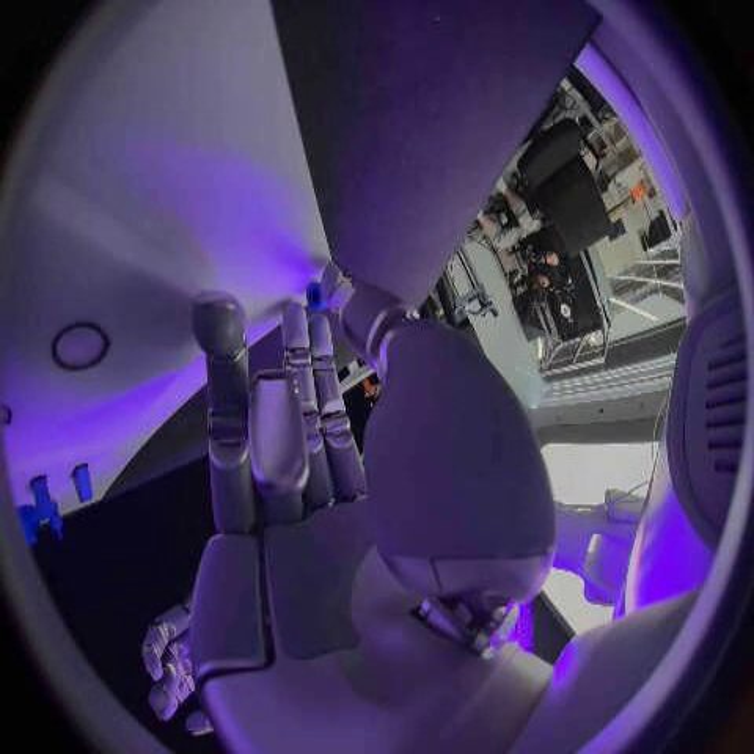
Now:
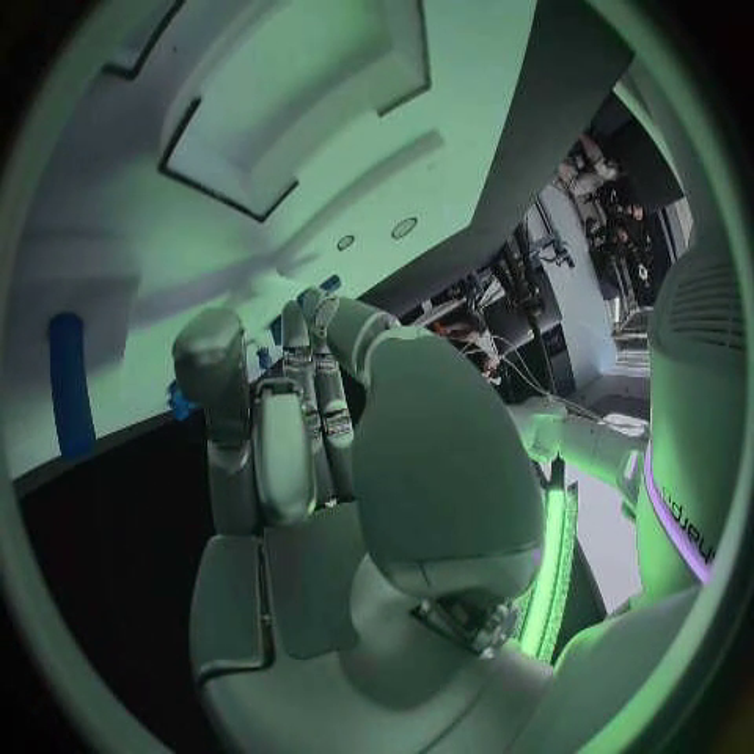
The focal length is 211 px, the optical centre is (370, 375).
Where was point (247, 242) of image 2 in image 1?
out of view
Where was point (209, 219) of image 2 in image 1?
out of view
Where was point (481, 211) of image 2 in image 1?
[355, 257]
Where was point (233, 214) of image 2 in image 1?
out of view
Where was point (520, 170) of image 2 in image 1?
[428, 157]
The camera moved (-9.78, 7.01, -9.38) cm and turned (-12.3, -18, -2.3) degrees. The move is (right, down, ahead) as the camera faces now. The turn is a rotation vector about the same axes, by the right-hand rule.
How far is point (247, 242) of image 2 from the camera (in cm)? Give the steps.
Same point in image 1: out of view, so can't triangulate
Estimated depth ≈ 8.0 cm
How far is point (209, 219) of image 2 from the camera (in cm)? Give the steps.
Same point in image 1: out of view, so can't triangulate
Estimated depth ≈ 5.7 cm
